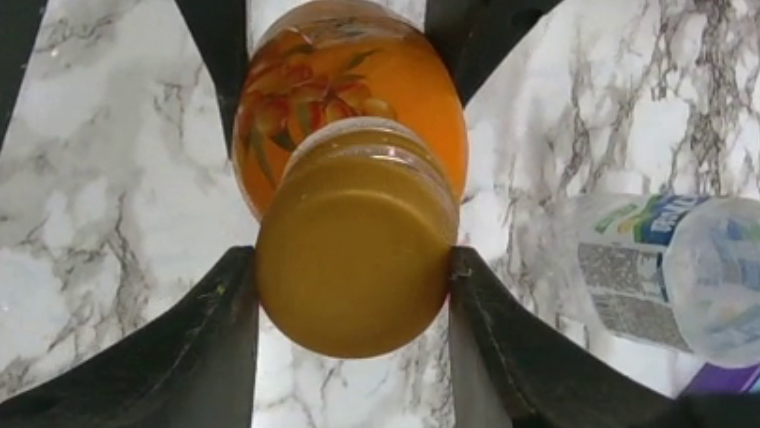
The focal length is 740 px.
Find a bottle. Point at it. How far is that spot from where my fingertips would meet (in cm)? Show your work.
Where the fingertips would meet: pixel (355, 266), depth ≈ 14.9 cm
Bottle: pixel (712, 278), depth ≈ 29.0 cm
Forward = object depth − fingertip depth = 29.0 − 14.9 = 14.1 cm
Right of the fingertips ≈ 13.5 cm
Down from the fingertips ≈ 2.4 cm
Straight-line distance = √(forward² + right² + down²) = √(14.1² + 13.5² + 2.4²) = 19.7 cm
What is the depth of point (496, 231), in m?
0.432
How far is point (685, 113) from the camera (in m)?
0.473
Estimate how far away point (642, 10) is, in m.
0.465
